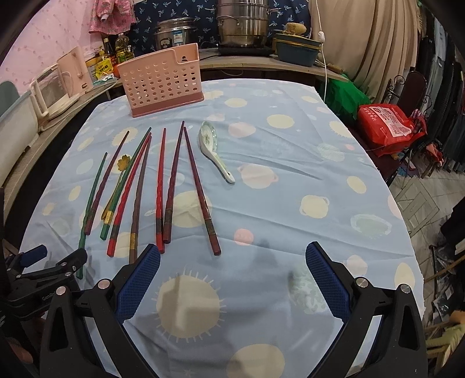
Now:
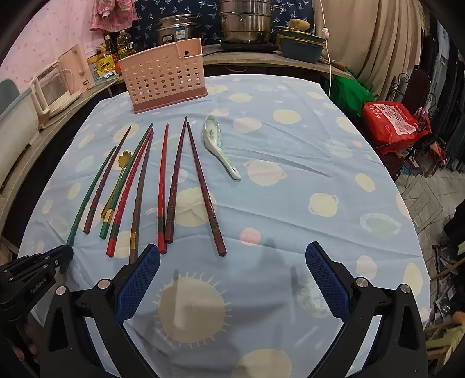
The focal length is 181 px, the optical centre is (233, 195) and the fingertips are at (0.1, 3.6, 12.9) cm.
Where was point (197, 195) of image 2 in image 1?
[193, 198]
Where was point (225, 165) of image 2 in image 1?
[220, 169]
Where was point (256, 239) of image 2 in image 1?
[249, 239]
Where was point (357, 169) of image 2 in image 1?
[348, 172]
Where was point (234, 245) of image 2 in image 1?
[228, 245]
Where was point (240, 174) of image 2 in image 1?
[234, 177]
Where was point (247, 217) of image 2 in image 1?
[240, 219]
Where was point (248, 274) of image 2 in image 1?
[241, 273]
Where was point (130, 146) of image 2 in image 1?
[128, 150]
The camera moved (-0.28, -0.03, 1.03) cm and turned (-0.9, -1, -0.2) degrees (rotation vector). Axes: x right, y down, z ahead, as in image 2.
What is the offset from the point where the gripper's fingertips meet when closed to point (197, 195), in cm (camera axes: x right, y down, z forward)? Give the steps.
In image 1: (193, 198)
Lens distortion: small
Without the rotation = (193, 198) rotated by (0.9, 1, 0.2) degrees = (196, 195)
Disparity in x = 196 - 197 = -1 px, too small to triangulate
Estimated depth: about 20.2 cm
Right of the camera: about -4.2 cm
Down from the camera: about 0.0 cm
Offset = (right, down, depth) - fingertips = (-4.2, 0.0, 20.2) - (0.1, 3.6, 12.9) = (-4.3, -3.6, 7.3) cm
Is that point where the fingertips would close? no
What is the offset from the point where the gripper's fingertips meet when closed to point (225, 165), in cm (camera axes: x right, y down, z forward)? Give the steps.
In image 1: (220, 169)
Lens distortion: small
Without the rotation = (220, 169) rotated by (0.9, 1, 0.2) degrees = (223, 166)
Disparity in x = 223 - 225 = -2 px, too small to triangulate
Estimated depth: about 22.5 cm
Right of the camera = (x - centre x) * depth / focal length = (225 - 233) * 22.5 / 181 = -1.0 cm
Down from the camera = (y - centre y) * depth / focal length = (165 - 195) * 22.5 / 181 = -3.7 cm
Offset = (right, down, depth) - fingertips = (-1.0, -3.7, 22.5) - (0.1, 3.6, 12.9) = (-1.1, -7.3, 9.6) cm
Is that point where the fingertips would close? no
